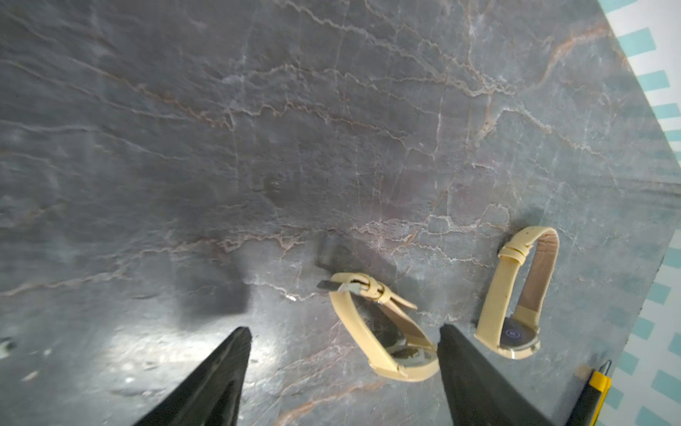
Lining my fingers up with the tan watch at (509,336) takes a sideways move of 12 cm right.
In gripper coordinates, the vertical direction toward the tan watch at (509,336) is down.
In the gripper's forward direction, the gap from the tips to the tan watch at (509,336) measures 5 cm.
